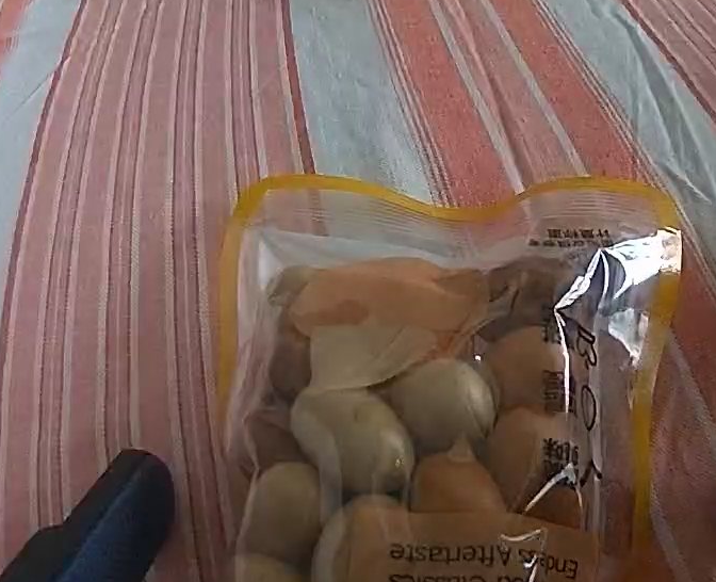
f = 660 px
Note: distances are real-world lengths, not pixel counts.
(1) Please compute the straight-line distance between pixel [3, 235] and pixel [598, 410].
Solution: About 15.4 centimeters apart.
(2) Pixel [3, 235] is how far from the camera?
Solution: About 16.3 centimeters.
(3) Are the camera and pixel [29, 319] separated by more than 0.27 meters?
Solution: no
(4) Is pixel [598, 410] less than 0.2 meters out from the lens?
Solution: yes
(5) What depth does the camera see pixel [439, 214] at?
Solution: About 14.8 centimeters from the camera.
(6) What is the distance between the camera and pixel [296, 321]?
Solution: Its depth is about 11.2 centimeters.
